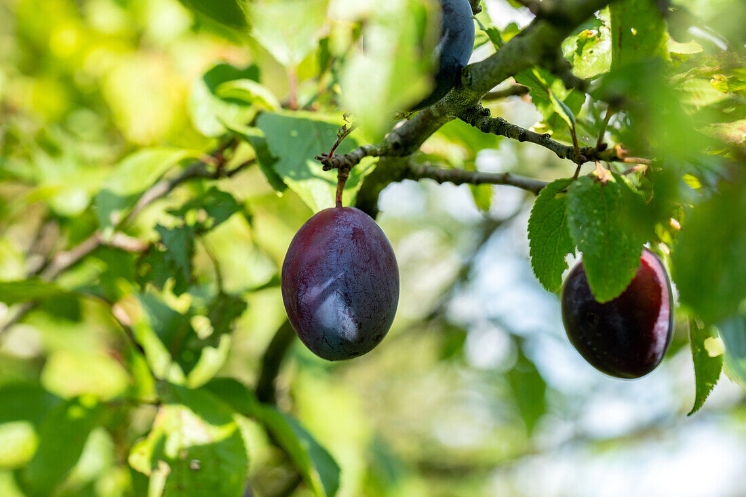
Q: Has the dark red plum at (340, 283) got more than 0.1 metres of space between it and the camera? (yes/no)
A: Yes
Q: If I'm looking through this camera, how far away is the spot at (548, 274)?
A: 0.26 metres
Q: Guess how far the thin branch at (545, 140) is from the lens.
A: 0.23 metres
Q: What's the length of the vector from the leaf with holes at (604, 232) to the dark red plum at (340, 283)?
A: 0.08 metres
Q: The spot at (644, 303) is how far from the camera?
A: 0.28 metres
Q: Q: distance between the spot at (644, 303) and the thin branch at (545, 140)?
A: 0.08 metres
